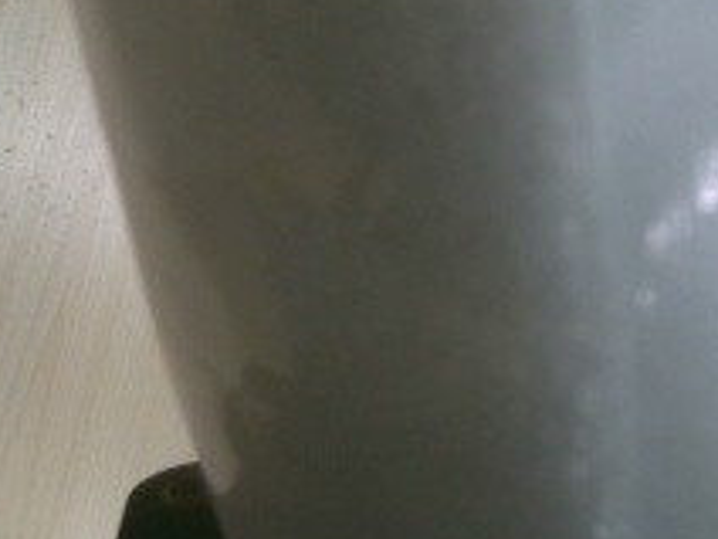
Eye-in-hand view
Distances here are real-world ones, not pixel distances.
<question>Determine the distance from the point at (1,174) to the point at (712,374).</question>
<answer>about 0.228 m</answer>
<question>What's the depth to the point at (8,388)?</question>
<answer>about 0.263 m</answer>
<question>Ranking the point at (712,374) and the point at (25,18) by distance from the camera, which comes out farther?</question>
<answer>the point at (25,18)</answer>
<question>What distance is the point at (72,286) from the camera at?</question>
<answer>about 0.289 m</answer>
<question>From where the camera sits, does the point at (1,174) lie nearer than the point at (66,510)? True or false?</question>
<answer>true</answer>
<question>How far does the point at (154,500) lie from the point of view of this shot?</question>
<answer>about 0.082 m</answer>
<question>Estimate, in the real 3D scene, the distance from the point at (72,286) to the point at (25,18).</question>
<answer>about 0.097 m</answer>
